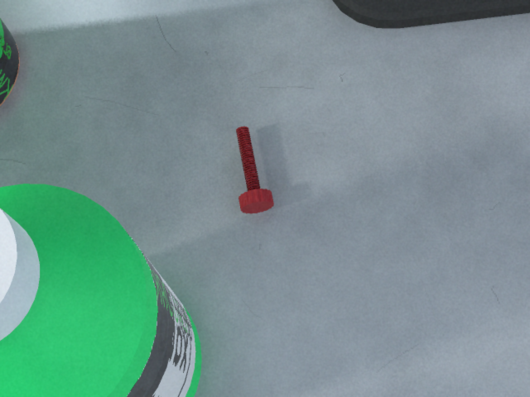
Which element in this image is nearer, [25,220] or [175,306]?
[25,220]

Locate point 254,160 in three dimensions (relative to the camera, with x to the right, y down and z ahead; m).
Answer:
(-0.004, -0.014, 0.290)

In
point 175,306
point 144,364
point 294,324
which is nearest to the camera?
point 144,364

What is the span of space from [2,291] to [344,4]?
20.0 centimetres

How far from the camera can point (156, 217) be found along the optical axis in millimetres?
291

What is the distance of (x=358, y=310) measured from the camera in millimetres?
275

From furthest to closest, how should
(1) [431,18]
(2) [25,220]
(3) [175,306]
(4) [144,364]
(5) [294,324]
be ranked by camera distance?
(1) [431,18] → (5) [294,324] → (3) [175,306] → (4) [144,364] → (2) [25,220]

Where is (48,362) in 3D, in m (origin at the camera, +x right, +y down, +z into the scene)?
(-0.045, 0.034, 0.168)

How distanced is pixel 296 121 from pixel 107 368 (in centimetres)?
14.7

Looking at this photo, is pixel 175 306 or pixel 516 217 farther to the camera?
pixel 516 217

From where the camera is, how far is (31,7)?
325 mm

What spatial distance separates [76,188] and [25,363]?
5.46 inches

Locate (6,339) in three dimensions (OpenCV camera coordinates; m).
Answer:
(-0.052, 0.028, 0.161)

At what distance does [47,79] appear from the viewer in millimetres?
313

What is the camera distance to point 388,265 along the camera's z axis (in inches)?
11.01

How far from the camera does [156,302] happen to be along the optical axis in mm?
199

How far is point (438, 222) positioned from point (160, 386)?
120mm

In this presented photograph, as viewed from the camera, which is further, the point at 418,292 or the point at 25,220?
the point at 418,292

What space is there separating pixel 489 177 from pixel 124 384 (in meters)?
0.16

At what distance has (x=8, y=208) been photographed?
17.7 centimetres

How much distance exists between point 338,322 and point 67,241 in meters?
0.12

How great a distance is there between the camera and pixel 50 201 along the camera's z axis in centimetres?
18.6

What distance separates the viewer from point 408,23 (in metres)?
0.31
